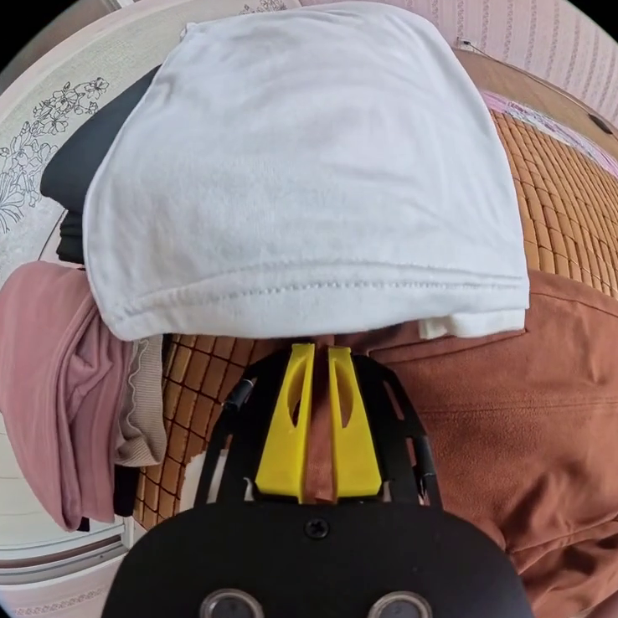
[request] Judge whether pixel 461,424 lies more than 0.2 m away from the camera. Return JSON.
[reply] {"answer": false}
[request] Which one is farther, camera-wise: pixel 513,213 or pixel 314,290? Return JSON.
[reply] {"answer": "pixel 513,213"}
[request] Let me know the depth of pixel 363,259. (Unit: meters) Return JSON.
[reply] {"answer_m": 0.063}
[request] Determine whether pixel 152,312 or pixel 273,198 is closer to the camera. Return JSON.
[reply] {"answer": "pixel 273,198"}
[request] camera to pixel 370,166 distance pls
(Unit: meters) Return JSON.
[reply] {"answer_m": 0.067}
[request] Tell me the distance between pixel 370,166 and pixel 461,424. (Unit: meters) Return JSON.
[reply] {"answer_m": 0.153}
